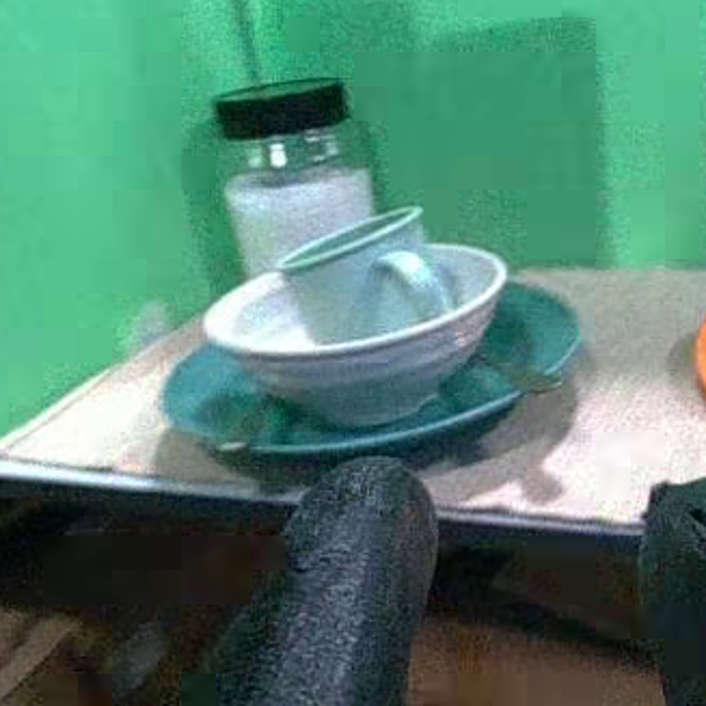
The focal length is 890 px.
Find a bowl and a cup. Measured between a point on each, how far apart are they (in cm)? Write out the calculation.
Bowl: pixel (359, 383), depth ≈ 40.9 cm
Cup: pixel (363, 281), depth ≈ 42.2 cm
Offset in the image plane ≈ 4.9 cm
Depth offset = 42.2 - 40.9 = 1.3 cm
Straight-line distance = sqrt(offset in the image plane^2 + depth offset^2) = sqrt(4.9^2 + 1.3^2) = 5.1 cm
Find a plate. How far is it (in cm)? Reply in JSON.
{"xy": [532, 333], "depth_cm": 49.8}
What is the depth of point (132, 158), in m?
0.60
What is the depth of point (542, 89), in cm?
61.9
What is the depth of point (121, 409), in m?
0.54
